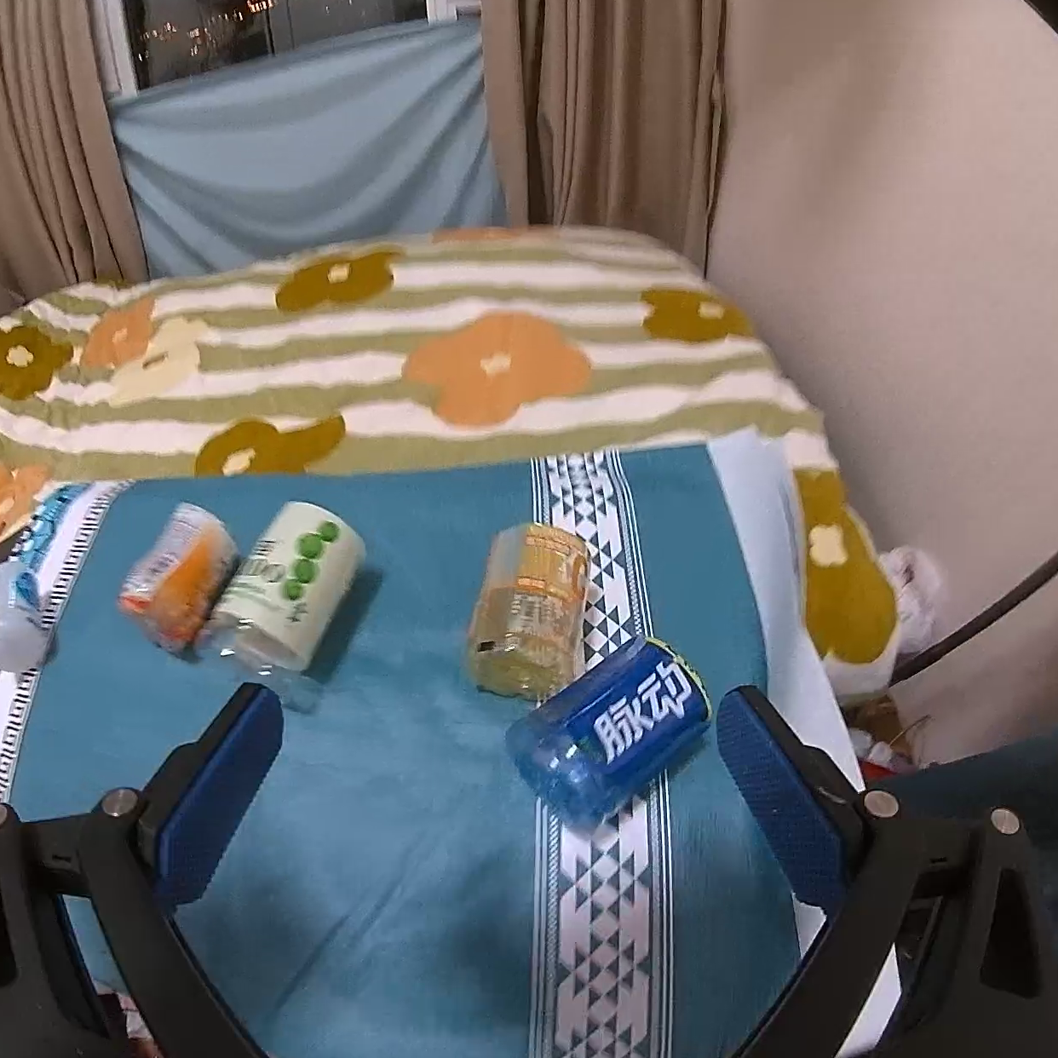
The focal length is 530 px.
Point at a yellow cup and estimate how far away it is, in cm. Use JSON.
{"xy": [532, 609], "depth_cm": 25.6}
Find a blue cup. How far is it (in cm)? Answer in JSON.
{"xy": [613, 733], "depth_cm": 21.2}
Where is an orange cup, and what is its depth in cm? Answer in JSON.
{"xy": [183, 579], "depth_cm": 28.5}
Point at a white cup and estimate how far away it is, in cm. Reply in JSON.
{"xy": [290, 592], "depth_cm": 26.5}
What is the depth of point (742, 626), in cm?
30.0
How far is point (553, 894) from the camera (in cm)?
21.8
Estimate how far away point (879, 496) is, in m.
0.68
